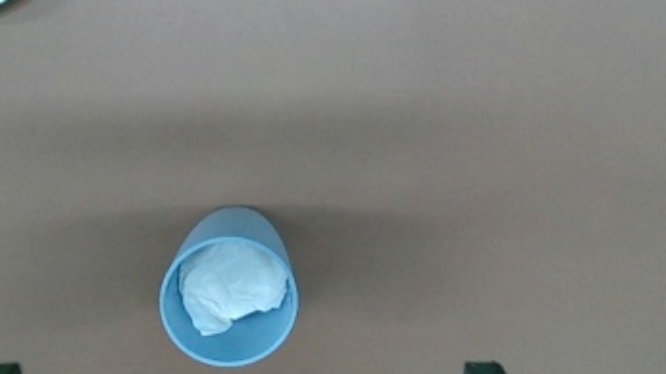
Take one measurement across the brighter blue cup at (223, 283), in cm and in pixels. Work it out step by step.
Physical size ≈ 8.9 cm
Endpoints: (175, 256), (294, 324)
Apparent size = √((294 - 175)² + (324 - 256)²) = 137 px
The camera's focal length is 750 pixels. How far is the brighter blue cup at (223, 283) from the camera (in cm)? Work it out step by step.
Depth = focal length × physical size / apparent size = 750 × 8.9 / 137 = 48.7 cm
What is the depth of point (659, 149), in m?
0.53
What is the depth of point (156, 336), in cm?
53.8
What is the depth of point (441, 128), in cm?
52.2
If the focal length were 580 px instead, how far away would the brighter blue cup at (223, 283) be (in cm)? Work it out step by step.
Depth = focal length × physical size / apparent size = 580 × 8.9 / 137 = 37.7 cm
